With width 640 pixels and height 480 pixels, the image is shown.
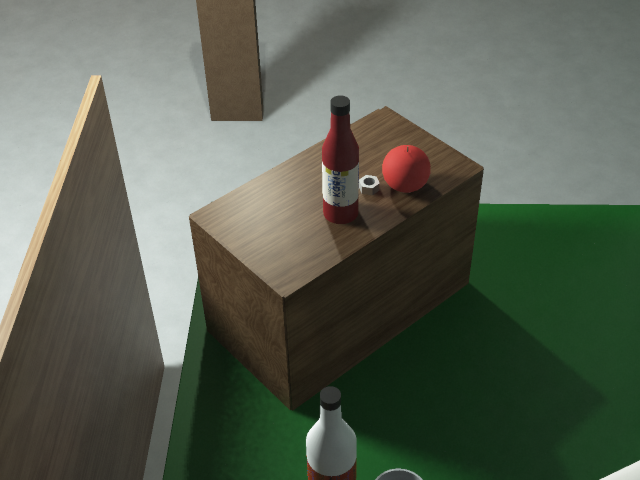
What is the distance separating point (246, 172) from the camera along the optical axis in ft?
10.12

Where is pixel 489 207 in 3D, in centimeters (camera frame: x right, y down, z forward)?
(37.0, -7.1, 203.9)

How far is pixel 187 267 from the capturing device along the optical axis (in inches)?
109.32

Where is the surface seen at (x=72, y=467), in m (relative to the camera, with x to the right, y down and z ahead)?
(-0.449, 0.413, 1.696)

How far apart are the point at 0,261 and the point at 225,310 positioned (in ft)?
4.54

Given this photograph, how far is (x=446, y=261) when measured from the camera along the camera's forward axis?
1763 mm

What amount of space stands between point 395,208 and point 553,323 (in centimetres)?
43.4

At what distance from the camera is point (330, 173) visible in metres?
1.50

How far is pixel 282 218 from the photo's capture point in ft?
5.21

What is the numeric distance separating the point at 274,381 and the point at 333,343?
0.13m

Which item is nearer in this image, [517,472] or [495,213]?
[517,472]

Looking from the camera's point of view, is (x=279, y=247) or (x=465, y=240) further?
(x=465, y=240)

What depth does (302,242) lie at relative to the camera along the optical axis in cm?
154.4

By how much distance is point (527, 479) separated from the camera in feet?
5.11

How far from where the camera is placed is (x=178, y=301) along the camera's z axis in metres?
2.68

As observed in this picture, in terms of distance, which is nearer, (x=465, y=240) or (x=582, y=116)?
(x=465, y=240)

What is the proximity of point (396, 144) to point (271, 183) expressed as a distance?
9.84 inches
